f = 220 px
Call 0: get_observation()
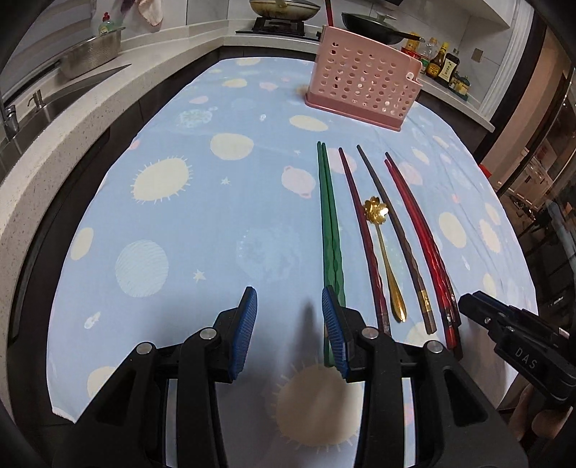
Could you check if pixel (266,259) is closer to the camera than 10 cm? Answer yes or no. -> No.
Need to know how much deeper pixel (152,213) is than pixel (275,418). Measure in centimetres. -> 6.6 cm.
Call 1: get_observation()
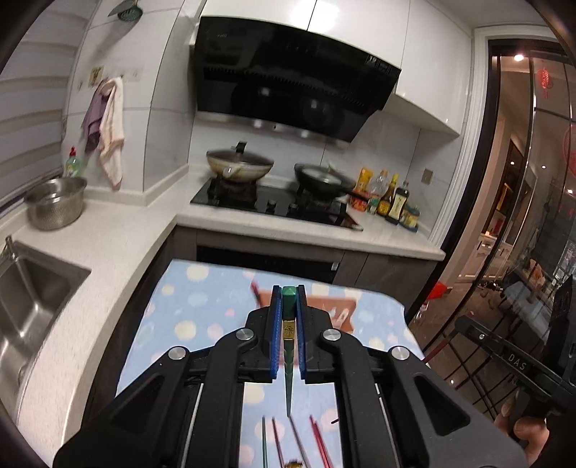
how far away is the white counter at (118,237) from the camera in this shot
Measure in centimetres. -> 49.0 cm.
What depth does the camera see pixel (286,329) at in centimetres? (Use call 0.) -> 13.5 cm.
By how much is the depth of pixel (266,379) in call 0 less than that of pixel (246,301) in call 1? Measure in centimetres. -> 39.6 cm.
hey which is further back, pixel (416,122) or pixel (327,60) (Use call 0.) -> Pixel (416,122).
